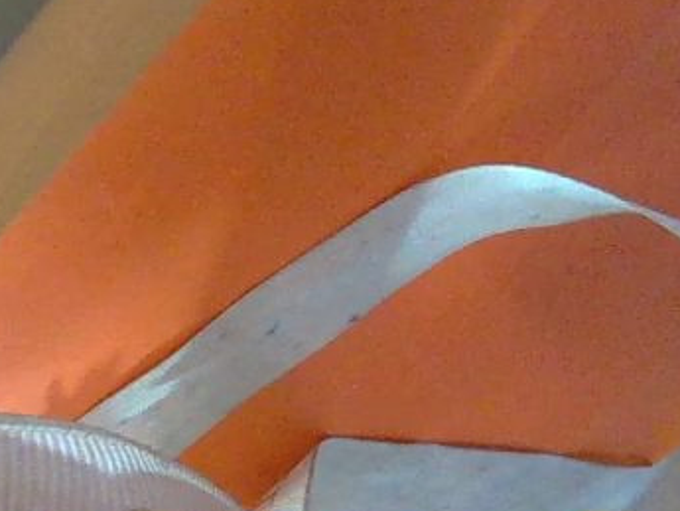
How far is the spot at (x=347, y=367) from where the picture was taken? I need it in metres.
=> Estimated at 0.149 m.
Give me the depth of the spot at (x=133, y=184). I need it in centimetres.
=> It's 10.2 cm away.
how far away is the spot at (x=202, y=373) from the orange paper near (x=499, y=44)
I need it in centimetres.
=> About 7.0 cm, straight-line.
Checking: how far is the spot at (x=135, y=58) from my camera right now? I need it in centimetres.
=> It's about 9.3 cm away.
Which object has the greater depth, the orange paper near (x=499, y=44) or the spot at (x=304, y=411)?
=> I think the spot at (x=304, y=411).
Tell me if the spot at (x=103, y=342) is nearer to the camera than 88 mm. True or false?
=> False.
